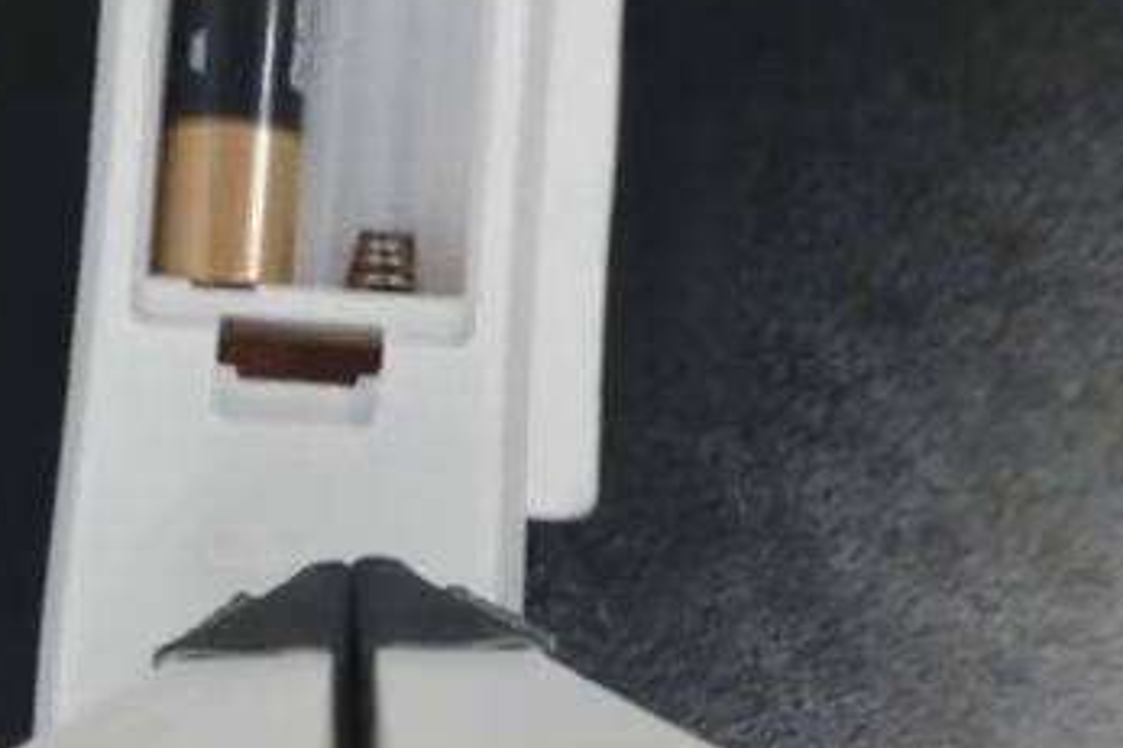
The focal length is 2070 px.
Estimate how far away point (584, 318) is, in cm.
22.4
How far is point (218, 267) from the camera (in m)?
0.200
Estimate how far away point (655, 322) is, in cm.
22.5
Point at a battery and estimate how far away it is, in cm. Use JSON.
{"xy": [241, 46], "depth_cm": 20.1}
